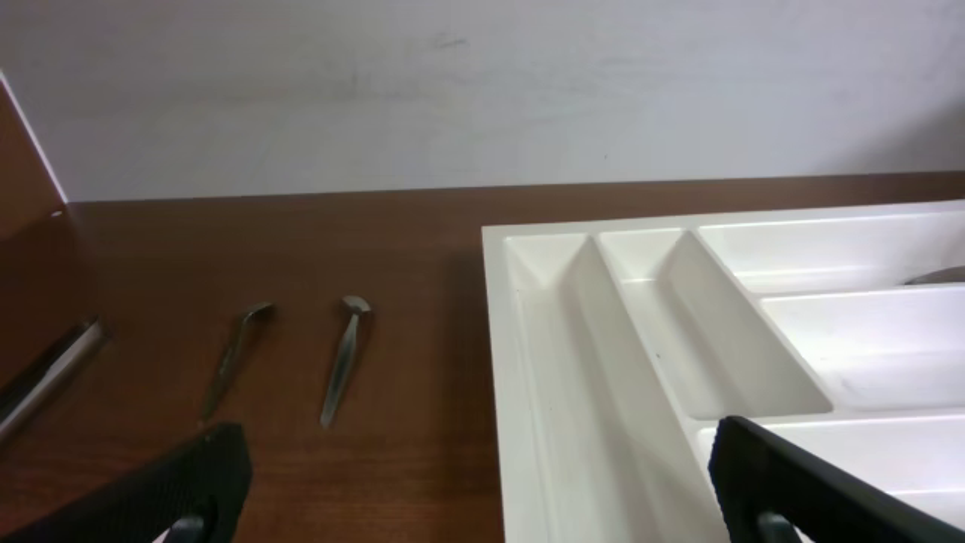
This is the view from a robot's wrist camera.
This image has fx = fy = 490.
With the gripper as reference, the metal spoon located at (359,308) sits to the left.
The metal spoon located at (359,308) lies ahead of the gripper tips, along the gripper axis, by 28 cm.
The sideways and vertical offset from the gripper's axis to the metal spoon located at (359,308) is 11 cm left and 14 cm down.
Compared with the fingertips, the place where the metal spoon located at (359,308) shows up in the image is higher.
